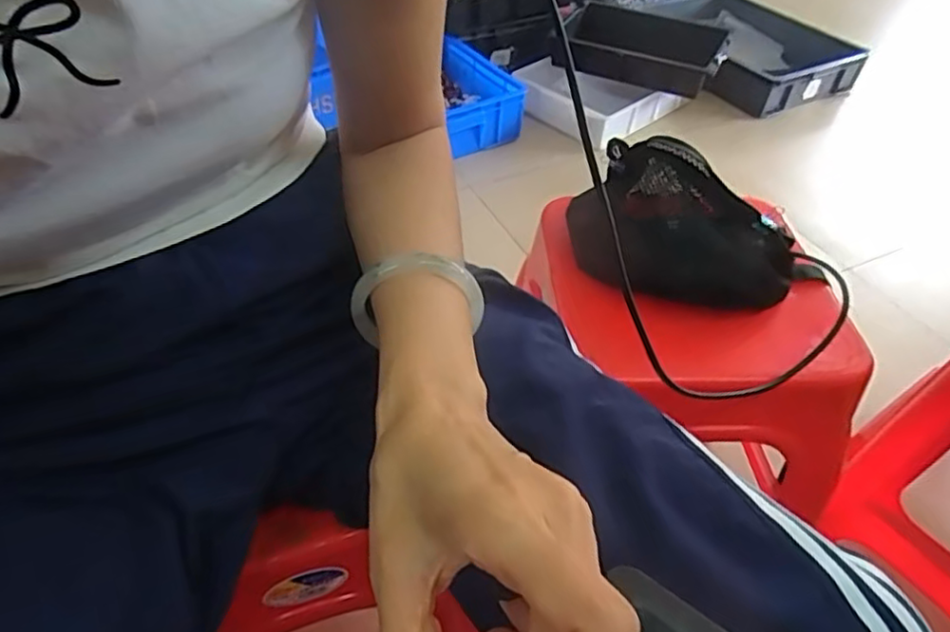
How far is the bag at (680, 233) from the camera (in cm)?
61.5
